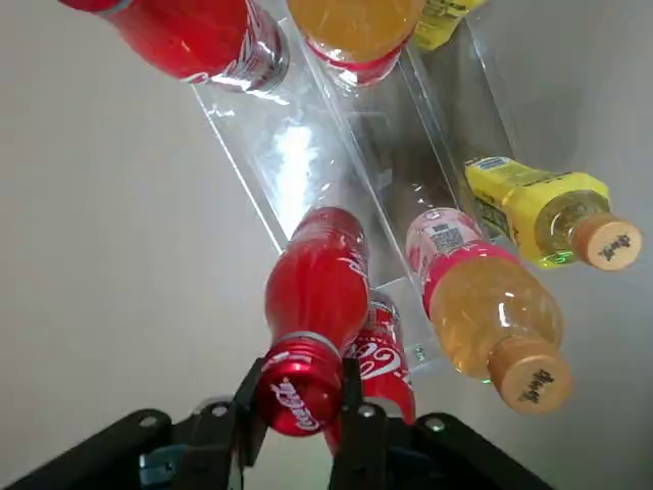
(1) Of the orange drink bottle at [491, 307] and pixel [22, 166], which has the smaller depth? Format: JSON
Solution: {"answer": "orange drink bottle at [491, 307]"}
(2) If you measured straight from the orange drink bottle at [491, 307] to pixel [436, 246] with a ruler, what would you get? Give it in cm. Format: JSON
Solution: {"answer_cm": 8.5}
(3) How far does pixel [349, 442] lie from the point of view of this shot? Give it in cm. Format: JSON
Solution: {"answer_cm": 9.0}
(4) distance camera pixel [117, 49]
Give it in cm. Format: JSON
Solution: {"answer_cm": 41.1}
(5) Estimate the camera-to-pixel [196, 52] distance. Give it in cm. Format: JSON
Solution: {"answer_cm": 14.8}
